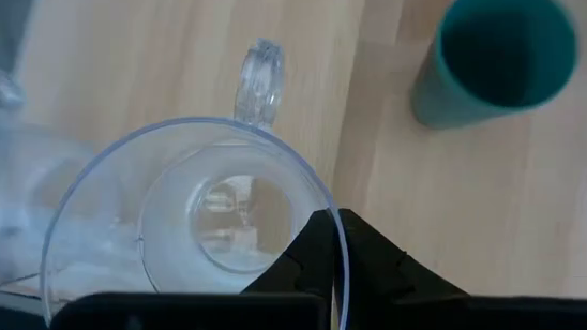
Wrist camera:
The scene depth at the point at (463, 161) is 0.322 m.
The camera's distance to the point at (381, 0) comes out to 0.347 m.
Measured point to point, the point at (381, 0) and the point at (530, 208) are 0.246 m apart.
The point at (182, 5) appears at a camera distance of 0.202 m.
The depth of the point at (530, 208) is 0.313 m.
The point at (441, 225) sits 0.317 m from the camera.
The point at (552, 122) sits 0.320 m from the camera.
